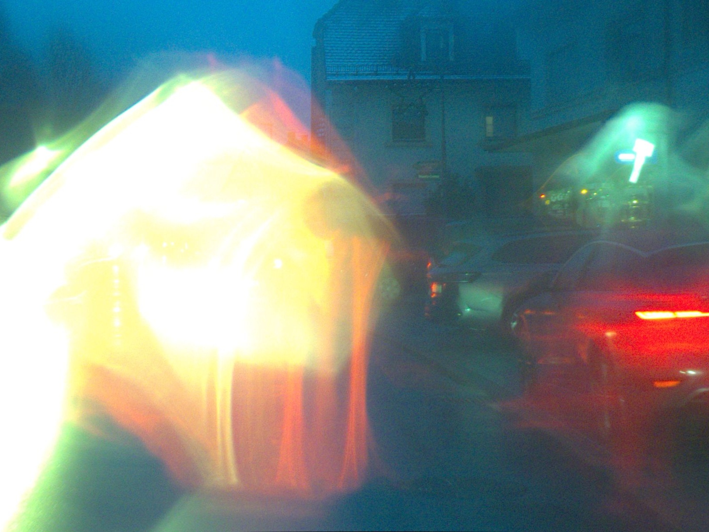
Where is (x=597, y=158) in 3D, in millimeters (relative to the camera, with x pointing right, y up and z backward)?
(5669, 2490, -35371)

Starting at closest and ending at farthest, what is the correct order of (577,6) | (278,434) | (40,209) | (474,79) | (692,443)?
(692,443) < (278,434) < (577,6) < (40,209) < (474,79)

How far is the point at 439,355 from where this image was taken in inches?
738

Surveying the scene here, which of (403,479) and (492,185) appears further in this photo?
(492,185)

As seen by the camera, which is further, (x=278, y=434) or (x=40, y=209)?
(x=40, y=209)

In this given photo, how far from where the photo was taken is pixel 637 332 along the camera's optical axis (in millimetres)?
9969

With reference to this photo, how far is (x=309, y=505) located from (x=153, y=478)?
1.28 metres

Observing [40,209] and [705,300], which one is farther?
[40,209]

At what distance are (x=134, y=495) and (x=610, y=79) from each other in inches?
1077

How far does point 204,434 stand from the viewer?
11345 mm

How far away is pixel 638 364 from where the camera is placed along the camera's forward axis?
9.88 m

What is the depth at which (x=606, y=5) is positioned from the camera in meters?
34.3

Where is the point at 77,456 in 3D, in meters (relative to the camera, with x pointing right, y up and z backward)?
(-1.88, -1.28, -10.31)

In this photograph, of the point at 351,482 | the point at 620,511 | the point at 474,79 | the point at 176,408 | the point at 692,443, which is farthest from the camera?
the point at 474,79

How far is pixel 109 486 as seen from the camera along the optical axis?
30.0 ft

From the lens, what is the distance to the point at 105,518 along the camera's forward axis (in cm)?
808

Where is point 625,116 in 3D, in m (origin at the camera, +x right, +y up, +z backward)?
(5.39, 2.94, -30.09)

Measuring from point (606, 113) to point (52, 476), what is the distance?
87.8 feet

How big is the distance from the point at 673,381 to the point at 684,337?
0.29 m

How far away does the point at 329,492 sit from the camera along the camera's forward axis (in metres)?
9.00

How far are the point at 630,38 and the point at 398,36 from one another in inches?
758

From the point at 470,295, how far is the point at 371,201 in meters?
31.7

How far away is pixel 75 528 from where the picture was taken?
25.7ft
